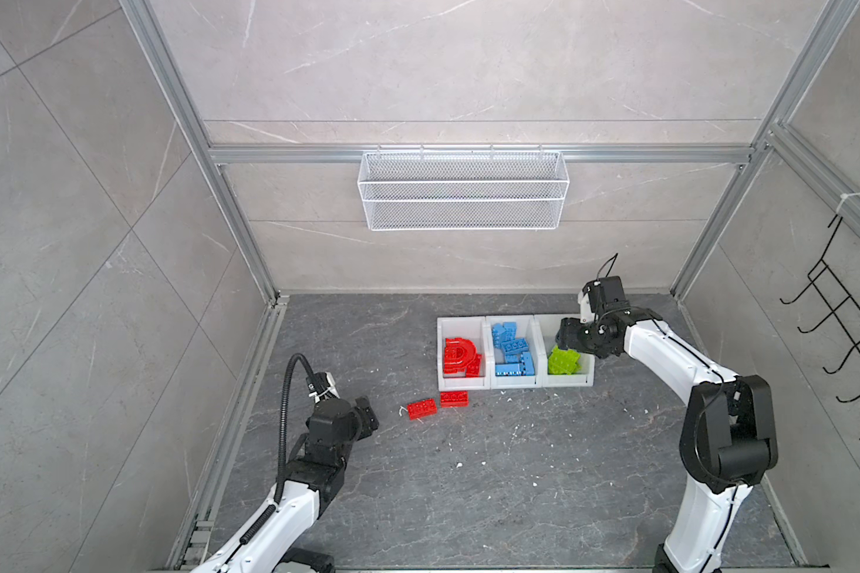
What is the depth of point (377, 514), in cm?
84.5
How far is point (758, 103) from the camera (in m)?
0.871
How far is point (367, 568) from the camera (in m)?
0.799
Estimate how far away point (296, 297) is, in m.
1.230
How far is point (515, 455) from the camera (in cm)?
92.5
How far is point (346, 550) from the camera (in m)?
0.807
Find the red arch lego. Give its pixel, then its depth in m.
(461, 356), 1.035 m
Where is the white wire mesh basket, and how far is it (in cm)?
(430, 185), 92.5 cm
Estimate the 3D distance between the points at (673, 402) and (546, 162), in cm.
62.8
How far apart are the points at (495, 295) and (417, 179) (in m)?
0.418
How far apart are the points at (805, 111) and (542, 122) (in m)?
0.509
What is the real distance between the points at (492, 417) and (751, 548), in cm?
54.7
